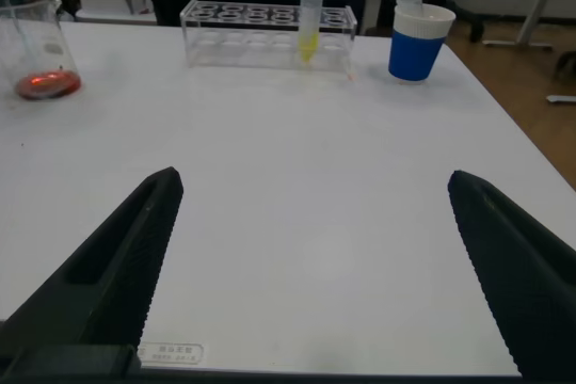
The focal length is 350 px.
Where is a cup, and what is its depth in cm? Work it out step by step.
Location: (421, 30)
Endpoints: (392, 40), (441, 45)
Span in pixels = sqrt((441 - 392)**2 + (45 - 40)**2) = 49 px
True span ~ 6.4 cm
Depth = focal length * true span / span in pixels = 350 * 6.4 / 49 = 45.7 cm
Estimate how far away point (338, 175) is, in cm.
34.3
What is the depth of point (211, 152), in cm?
36.2
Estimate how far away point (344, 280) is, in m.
0.256
